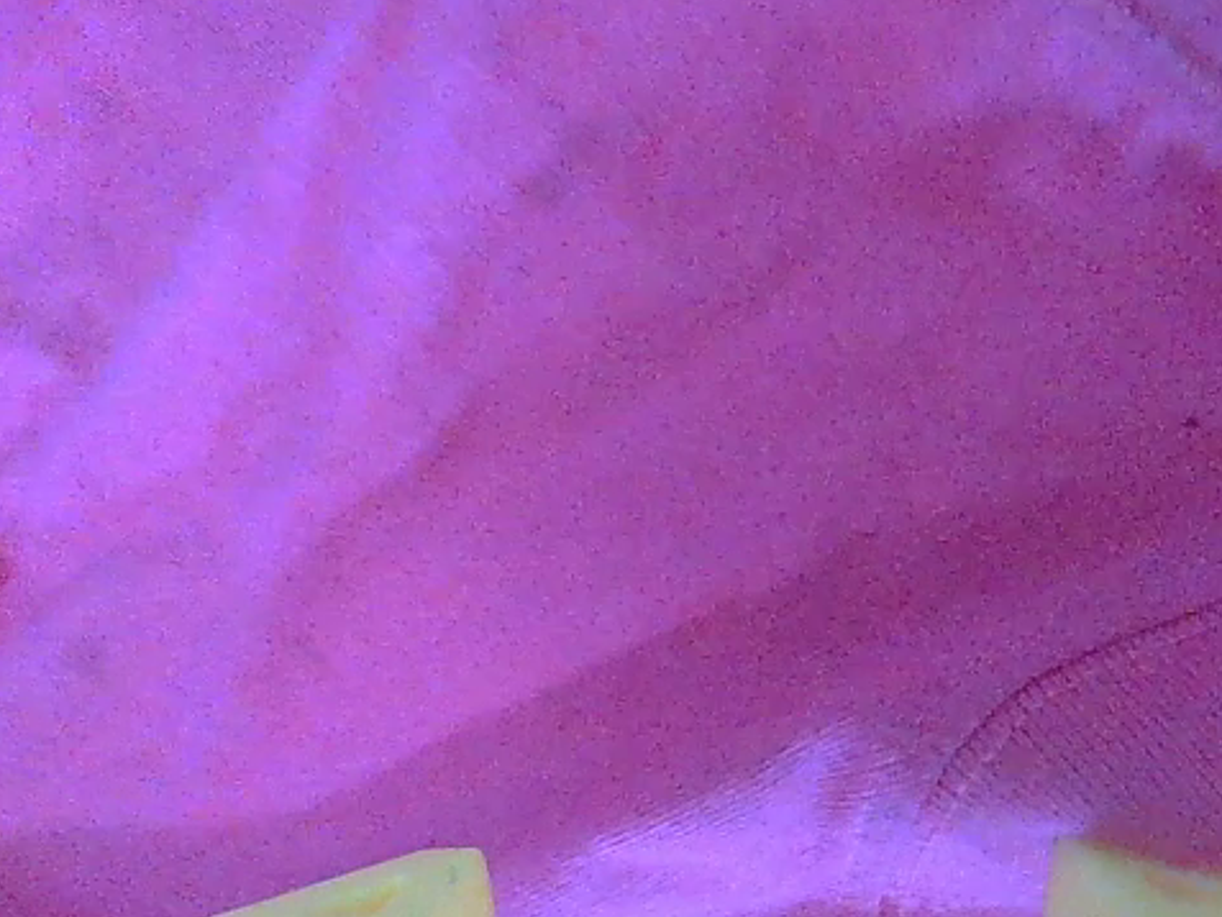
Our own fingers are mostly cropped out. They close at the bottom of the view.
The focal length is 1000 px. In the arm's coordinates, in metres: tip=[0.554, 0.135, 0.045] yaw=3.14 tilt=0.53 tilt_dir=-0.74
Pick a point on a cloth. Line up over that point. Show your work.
Cloth: pixel (705, 283)
Going straight down, the gripper lands at: (843, 809)
Gap right in the image ≈ -0.015 m
Gap up in the image ≈ 0.059 m
Image right, in the arm's axes = (cos(yaw), sin(yaw)) = (cos(3.14), sin(3.14)) = (-1.000, 0.002)
Image up, in the arm's axes = (-sin(yaw), cos(yaw)) = (-0.002, -1.000)
Move = gap right × image right + gap up × image up = -0.015 × (-1.000, 0.002) + 0.059 × (-0.002, -1.000) = (0.015, -0.059) m
New position = tip + move = (0.554, 0.135) + (0.015, -0.059) = (0.569, 0.076) m
Length of the move = √(0.015² + (-0.059)²) = 0.061 m
Lined up to begin with (within 0.02 m)? 0.061 ≥ 0.02, so no
